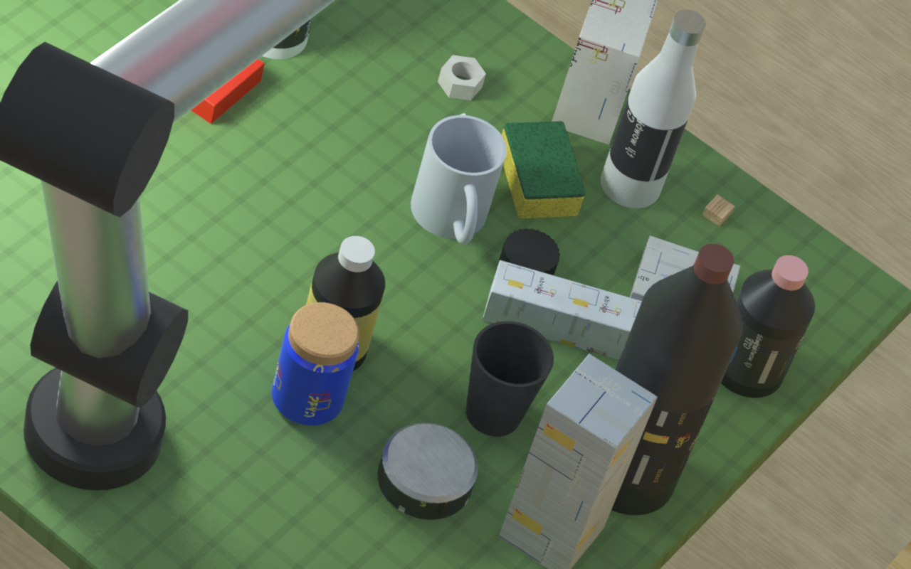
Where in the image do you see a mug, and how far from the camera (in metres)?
[458,177], 2.711 metres

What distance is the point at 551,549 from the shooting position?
2.542 meters

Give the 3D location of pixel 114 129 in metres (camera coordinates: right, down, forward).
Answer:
(-0.237, -0.108, 2.044)

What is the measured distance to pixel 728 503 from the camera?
366.8 cm

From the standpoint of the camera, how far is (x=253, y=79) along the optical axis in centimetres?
283.5

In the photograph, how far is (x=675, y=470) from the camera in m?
2.581

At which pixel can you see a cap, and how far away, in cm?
(531, 250), 275.2 cm

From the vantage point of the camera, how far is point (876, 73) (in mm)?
4196

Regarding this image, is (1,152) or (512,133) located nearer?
(1,152)

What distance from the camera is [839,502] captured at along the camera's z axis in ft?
12.146

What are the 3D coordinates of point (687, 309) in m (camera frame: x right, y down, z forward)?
(0.191, 0.020, 2.425)

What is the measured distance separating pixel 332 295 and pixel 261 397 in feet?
0.395

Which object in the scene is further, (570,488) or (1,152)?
(570,488)

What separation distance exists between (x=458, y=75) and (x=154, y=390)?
1.938ft

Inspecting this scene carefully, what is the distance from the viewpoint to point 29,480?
2.519 m

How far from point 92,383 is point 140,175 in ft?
1.242

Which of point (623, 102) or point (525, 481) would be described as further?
point (623, 102)

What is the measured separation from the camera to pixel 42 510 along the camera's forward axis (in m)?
2.503

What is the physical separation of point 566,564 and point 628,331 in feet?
0.838
